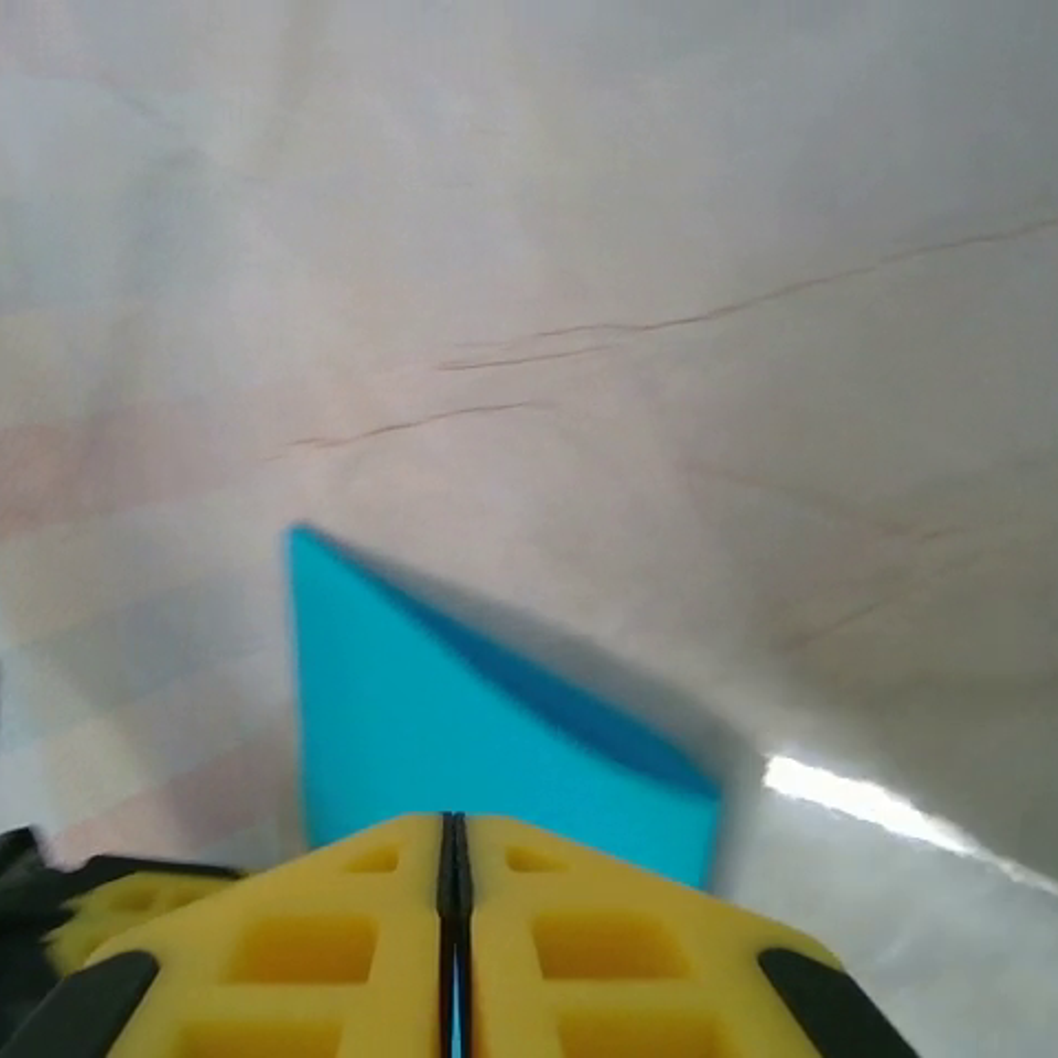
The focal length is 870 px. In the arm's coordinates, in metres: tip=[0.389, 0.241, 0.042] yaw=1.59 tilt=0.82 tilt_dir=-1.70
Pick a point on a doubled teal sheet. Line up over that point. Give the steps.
Doubled teal sheet: at (424, 717)
Spot straight below the gripper: (631, 740)
Gap right in the picture ~ -0.042 m
Gap up in the picture ~ -0.015 m, after correcting for the viewing angle (in raw pixels, the point is above the landing spot)
Picture right, in the arm's axes = (cos(yaw), sin(yaw)) = (cos(1.59), sin(1.59)) = (-0.019, 1.000)
Picture up, in the arm's axes = (-sin(yaw), cos(yaw)) = (-1.000, -0.019)
Move = gap right * picture right + gap up * picture up = -0.042 * (-0.019, 1.000) + (-0.015) * (-1.000, -0.019) = (0.016, -0.042) m
Target = tip + move = (0.389, 0.241) + (0.016, -0.042) = (0.405, 0.199) m
Length of the move = sqrt(0.016**2 + (-0.042)**2) = 0.045 m
Already lined up (within 0.02 m)? 0.045 >= 0.02, so no
